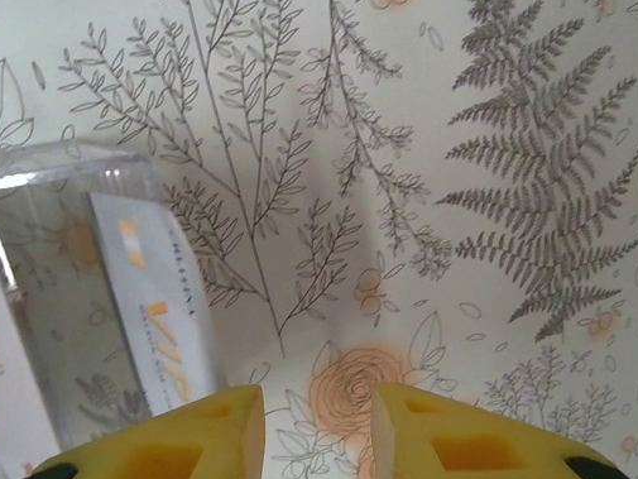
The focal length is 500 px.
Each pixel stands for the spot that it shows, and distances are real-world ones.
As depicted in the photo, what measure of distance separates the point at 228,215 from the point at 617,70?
16.9 centimetres

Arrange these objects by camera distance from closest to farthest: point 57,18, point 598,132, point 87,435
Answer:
point 57,18 < point 87,435 < point 598,132

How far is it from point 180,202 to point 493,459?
0.401ft

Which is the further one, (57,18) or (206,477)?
(57,18)

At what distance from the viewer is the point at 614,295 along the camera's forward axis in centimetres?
23.2

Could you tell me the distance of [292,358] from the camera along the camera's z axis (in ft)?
0.623

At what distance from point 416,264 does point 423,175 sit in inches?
1.40

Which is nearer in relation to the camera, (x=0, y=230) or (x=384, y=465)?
(x=384, y=465)

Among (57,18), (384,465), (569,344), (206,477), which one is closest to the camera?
(206,477)

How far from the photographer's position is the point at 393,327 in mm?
200

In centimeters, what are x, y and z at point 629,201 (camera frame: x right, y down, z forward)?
(13.9, -1.7, 22.0)

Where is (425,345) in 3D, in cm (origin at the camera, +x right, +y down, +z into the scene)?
(4.4, 4.4, 20.7)

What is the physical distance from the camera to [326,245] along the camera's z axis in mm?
182

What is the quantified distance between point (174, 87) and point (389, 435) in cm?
12.2

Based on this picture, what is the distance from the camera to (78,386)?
0.168m

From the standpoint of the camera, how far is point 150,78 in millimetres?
150

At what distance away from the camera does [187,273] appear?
0.315ft

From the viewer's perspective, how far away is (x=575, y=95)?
197mm

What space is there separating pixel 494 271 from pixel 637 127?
8.9 centimetres

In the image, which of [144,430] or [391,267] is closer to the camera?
[144,430]

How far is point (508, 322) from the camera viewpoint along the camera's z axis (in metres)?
0.218

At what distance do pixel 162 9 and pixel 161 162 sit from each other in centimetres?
4.6

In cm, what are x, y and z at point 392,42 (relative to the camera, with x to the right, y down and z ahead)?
(2.6, -6.9, 16.9)
